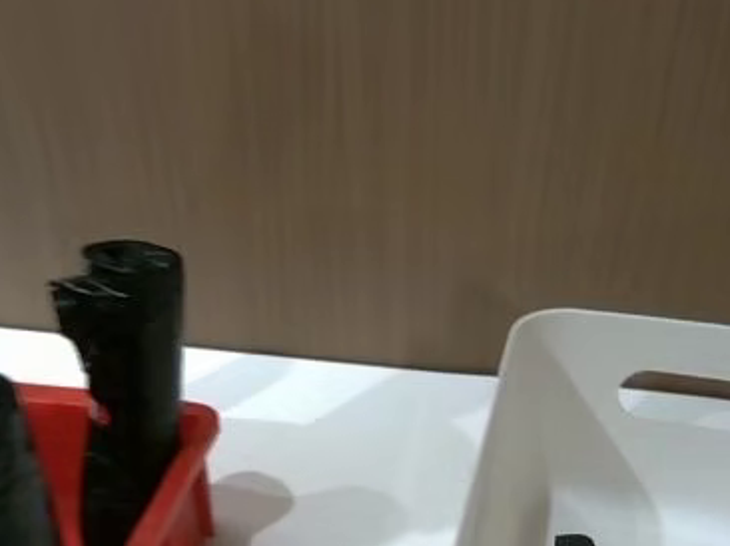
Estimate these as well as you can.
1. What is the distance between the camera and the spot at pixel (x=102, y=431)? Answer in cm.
roughly 36.1 centimeters
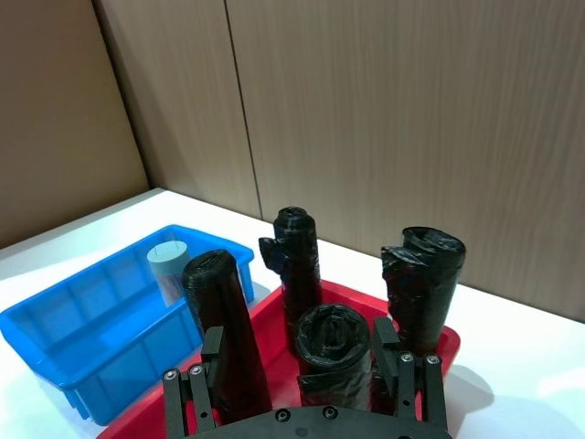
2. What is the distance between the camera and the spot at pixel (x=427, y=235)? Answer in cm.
roughly 27.2 centimeters
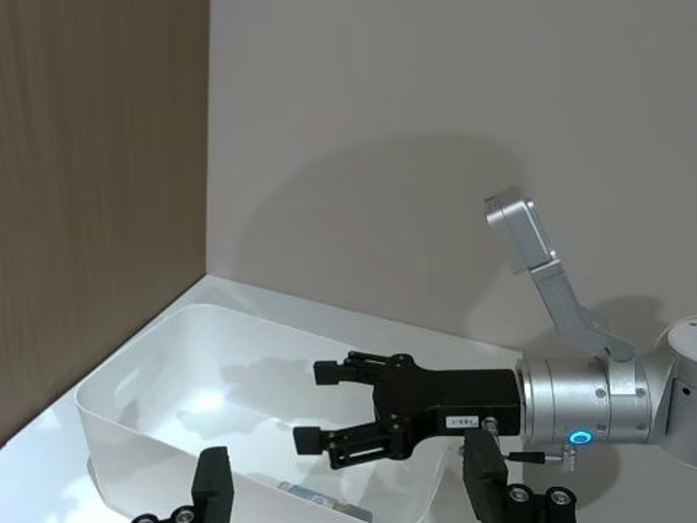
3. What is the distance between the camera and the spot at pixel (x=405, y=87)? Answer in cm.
roughly 70.4 centimeters
